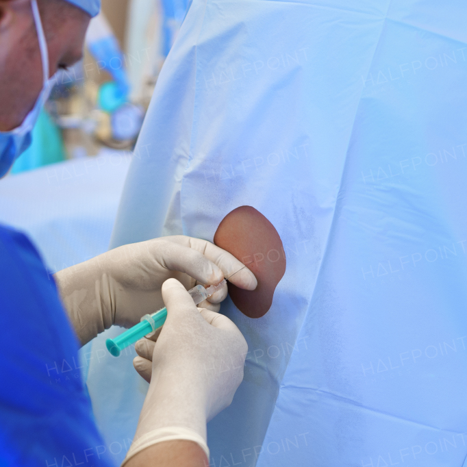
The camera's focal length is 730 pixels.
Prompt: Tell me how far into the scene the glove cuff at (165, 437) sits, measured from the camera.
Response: 23.3 inches

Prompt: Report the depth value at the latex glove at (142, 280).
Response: 30.6 inches

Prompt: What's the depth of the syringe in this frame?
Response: 27.1 inches

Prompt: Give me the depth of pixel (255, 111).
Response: 27.4 inches

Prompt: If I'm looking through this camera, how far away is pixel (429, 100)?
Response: 24.3 inches

